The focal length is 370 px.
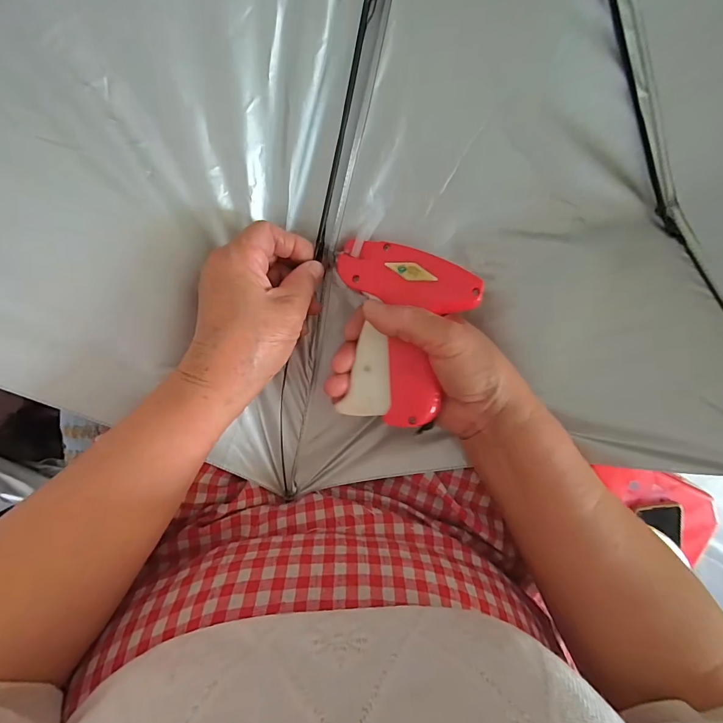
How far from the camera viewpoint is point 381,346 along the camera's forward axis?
25.5cm

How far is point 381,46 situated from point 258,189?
0.385ft

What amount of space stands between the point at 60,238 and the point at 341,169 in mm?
182

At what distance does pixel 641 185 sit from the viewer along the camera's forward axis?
0.258m

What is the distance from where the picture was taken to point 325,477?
11.55 inches

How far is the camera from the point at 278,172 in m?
0.260

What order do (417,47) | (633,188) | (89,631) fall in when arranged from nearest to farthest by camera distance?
(89,631) → (417,47) → (633,188)

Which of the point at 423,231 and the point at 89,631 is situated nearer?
the point at 89,631

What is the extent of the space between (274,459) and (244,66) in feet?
0.881

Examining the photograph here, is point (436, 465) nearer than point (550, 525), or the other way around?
point (550, 525)

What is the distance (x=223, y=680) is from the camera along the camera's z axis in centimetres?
14.3

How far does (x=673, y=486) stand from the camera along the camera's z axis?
54.4cm

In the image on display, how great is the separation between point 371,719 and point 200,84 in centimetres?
33.1

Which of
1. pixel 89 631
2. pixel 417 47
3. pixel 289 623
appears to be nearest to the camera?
pixel 289 623

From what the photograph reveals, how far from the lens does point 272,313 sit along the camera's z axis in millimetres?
221

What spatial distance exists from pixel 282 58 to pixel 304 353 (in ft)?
0.642

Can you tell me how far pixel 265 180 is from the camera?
26.0 cm

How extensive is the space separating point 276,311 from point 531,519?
20.8 centimetres

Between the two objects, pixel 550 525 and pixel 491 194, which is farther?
pixel 491 194

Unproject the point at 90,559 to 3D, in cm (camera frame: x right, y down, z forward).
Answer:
(-12.9, 9.5, 17.6)

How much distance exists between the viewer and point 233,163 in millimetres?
251

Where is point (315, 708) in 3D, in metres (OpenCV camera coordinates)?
(-0.017, 0.126, 0.134)

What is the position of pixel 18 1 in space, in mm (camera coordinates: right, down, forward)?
(-189, -198, 203)
